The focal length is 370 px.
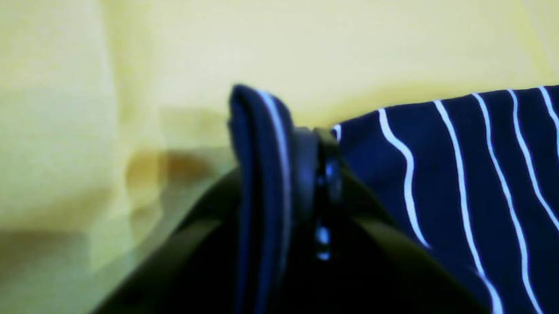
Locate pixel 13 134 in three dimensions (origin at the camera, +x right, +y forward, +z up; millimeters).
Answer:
(-78, 109, 7)

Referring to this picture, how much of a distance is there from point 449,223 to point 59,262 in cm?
16.0

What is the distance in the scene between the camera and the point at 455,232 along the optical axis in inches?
6.89

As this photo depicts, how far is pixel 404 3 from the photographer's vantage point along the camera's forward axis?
197 mm

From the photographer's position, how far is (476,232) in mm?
181

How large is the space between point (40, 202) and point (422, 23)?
197mm

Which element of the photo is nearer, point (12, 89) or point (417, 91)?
point (12, 89)

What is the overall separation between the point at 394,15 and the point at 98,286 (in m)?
0.181

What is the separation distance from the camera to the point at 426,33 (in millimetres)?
202

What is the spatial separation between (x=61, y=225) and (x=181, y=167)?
3.9cm

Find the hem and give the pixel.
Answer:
[526,200]

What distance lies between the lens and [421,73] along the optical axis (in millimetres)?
194

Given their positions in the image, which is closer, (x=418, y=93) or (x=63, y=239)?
(x=63, y=239)

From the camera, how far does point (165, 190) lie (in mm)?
125

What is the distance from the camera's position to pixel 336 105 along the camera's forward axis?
0.164 metres

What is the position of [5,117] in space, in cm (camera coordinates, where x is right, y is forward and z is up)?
(-8.0, 10.9, 1.2)

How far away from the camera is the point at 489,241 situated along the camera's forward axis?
184mm
